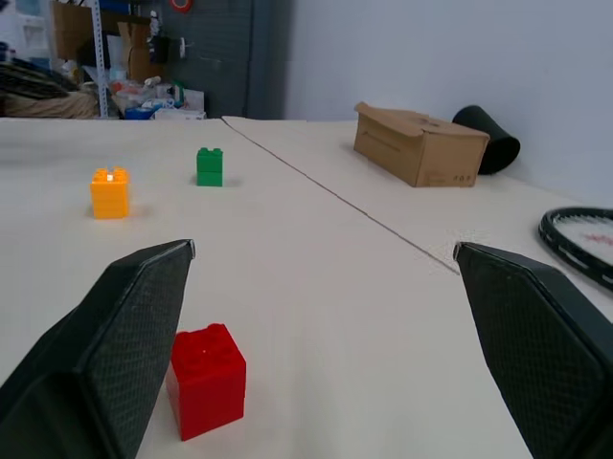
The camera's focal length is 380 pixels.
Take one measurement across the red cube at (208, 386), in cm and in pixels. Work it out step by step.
Physical size ~ 4.6 cm
Edge pixels: (193, 331), (220, 425)
Size in the image = sqrt((220 - 193)**2 + (425 - 331)**2) = 98 px
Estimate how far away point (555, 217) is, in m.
0.458
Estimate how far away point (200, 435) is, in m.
0.173
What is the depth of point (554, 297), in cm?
6.5
